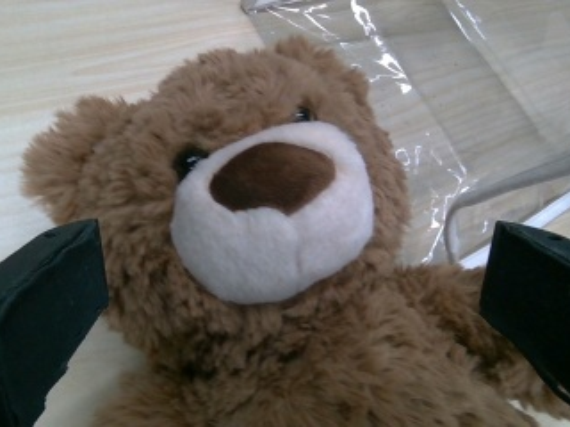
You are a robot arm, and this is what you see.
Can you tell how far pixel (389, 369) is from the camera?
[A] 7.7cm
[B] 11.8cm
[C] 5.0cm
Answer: B
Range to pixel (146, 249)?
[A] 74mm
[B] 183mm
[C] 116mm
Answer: C
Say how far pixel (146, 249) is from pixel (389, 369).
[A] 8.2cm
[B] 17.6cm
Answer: A
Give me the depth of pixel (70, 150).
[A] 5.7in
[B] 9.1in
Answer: A
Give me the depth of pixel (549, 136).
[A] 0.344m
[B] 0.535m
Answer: A
